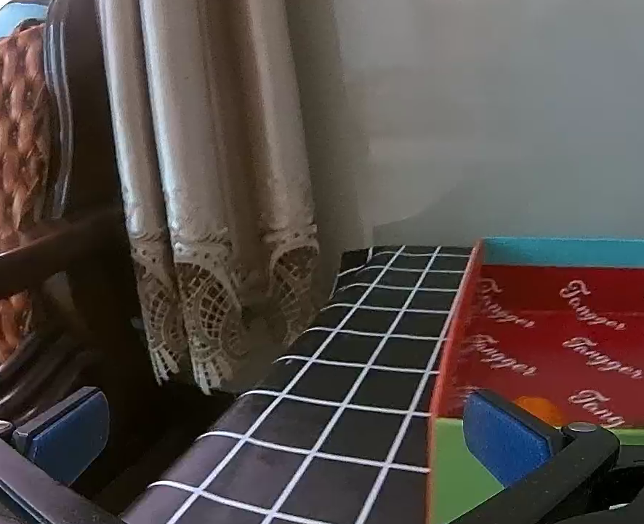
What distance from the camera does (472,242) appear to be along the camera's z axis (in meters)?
0.578

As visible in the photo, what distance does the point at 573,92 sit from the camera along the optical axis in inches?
19.33

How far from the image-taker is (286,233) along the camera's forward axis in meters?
0.594

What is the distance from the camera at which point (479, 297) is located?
15.01 inches

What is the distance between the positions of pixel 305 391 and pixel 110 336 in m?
0.390

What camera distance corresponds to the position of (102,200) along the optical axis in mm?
620

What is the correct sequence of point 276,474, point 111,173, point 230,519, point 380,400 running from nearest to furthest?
point 230,519 → point 276,474 → point 380,400 → point 111,173

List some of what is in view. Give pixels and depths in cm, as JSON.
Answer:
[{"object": "red box", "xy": [565, 335], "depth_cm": 33.5}]

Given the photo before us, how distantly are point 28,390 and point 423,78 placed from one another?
1.840ft

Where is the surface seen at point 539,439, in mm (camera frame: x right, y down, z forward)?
(44, 36, 100)

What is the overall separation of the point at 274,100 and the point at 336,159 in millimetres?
105

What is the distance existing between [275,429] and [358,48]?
0.440m

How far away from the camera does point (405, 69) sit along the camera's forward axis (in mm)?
555

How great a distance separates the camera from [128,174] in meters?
0.529

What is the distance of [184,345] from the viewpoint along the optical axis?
0.579 m

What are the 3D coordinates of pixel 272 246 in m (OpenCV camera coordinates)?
(-0.055, -0.017, 0.606)

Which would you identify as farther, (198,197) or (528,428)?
(198,197)

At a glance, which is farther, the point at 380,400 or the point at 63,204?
the point at 63,204
